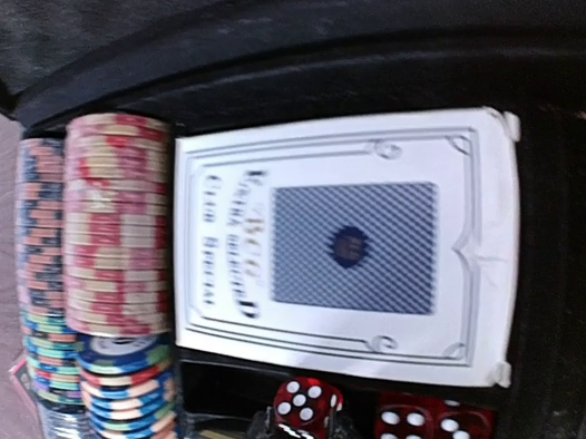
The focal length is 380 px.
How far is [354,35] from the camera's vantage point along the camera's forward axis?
3.08 inches

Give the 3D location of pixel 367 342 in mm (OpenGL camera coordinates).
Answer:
(17, -28, -83)

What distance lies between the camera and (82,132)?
0.340ft

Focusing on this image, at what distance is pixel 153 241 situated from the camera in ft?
0.364

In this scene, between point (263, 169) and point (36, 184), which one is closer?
point (263, 169)

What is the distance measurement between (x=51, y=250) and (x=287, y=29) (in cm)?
11.3

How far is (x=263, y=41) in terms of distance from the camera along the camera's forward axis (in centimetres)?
8.7

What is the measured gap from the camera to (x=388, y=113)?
8.4cm

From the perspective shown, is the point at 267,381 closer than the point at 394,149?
No

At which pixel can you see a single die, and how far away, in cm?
(306, 401), 9.3 cm

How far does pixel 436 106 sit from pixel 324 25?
0.032m

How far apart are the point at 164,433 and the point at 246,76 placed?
0.380 feet

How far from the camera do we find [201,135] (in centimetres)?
11.1

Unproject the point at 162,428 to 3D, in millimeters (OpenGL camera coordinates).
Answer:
(-45, -71, -110)

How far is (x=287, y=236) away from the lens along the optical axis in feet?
0.302

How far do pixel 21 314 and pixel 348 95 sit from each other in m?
0.147

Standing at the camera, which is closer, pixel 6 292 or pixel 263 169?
pixel 263 169

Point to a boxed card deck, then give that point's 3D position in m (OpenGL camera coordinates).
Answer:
(351,244), at (0.013, -0.006, -0.084)

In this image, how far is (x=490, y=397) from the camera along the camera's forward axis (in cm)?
7.6
